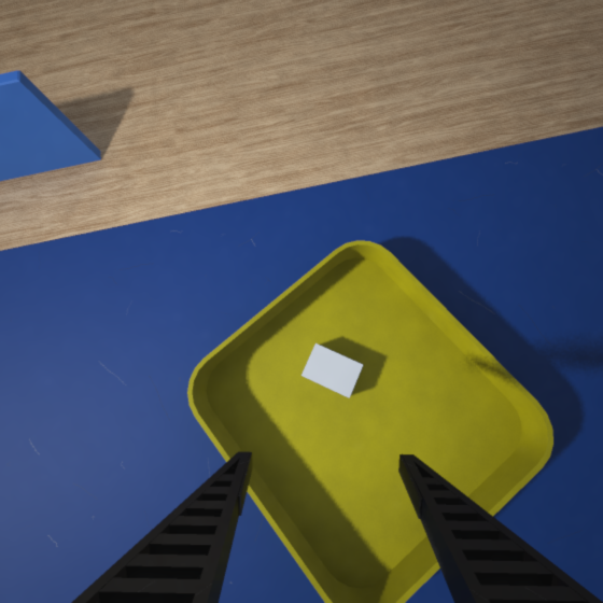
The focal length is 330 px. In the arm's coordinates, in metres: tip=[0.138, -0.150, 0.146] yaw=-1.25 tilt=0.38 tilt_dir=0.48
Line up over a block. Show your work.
Block: pixel (332, 370)
Spot straight below the gripper: (325, 424)
Error right in the picture ≈ 0.005 m
Error up in the picture ≈ 0.040 m
Picture right, in the arm's axes = (cos(yaw), sin(yaw)) = (cos(-1.25), sin(-1.25)) = (0.315, -0.949)
Picture up, in the arm's axes = (-sin(yaw), cos(yaw)) = (0.949, 0.315)
Move = error right * picture right + error up * picture up = 0.005 * (0.315, -0.949) + 0.040 * (0.949, 0.315) = (0.040, 0.008) m
Goal = tip + move = (0.138, -0.150) + (0.040, 0.008) = (0.178, -0.142) m
Length of the move = sqrt(0.040^2 + 0.008^2) = 0.041 m
Lined up already (within 0.02 m)? 0.041 >= 0.02, so no
